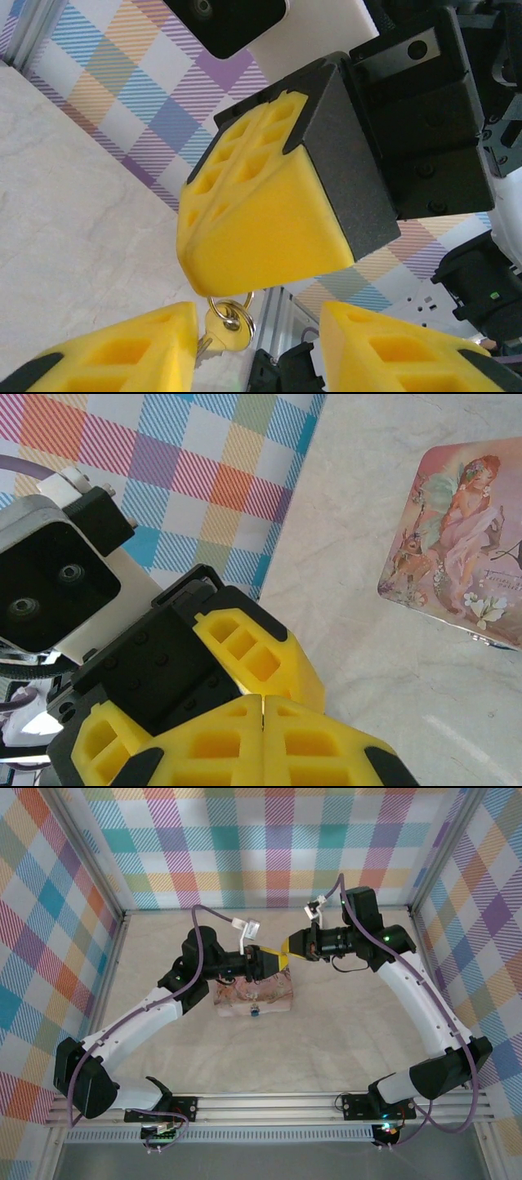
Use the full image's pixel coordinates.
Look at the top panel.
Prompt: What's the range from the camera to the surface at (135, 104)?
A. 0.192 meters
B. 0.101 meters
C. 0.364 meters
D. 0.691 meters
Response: D. 0.691 meters

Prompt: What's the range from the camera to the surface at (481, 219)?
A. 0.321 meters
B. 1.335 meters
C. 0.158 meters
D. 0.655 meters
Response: D. 0.655 meters

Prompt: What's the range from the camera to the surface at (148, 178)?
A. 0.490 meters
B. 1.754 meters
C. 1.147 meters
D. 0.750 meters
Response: D. 0.750 meters

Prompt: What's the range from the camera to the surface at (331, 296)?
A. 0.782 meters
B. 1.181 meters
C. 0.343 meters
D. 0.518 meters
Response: A. 0.782 meters

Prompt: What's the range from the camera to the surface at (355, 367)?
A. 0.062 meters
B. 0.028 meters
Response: A. 0.062 meters

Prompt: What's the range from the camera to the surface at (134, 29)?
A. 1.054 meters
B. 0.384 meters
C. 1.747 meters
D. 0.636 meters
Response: D. 0.636 meters

